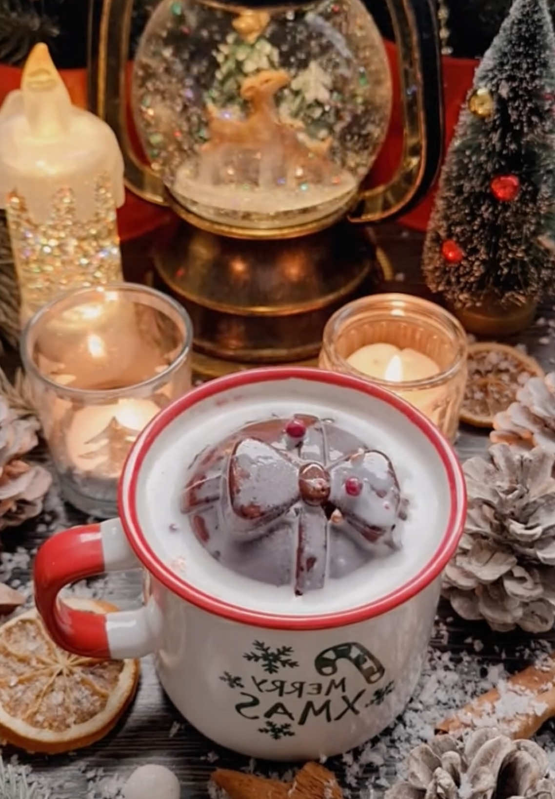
From the camera's point of view, is the white ceramic mug or the dried orange slice at <493, 380> farther away? -> the dried orange slice
Distance from camera to the glass tealight holder at <103, 380>: does it exceed 30 centimeters? (yes/no) -> yes
Can you tell how far the spot at pixel <431, 678> is from the camera? -> 52 centimeters
Please report the distance between the lens and the lit tealight candle at <399, 371>. -> 59 centimeters
Depth estimate for the reindeer figurine, please. -> 61 centimeters
Estimate the camera's range to the spot at pixel <68, 35>. -> 65 centimeters
Checking: how far is the glass tealight holder at <103, 380> from the reindeer figurine at <264, 140>? -> 11 centimeters
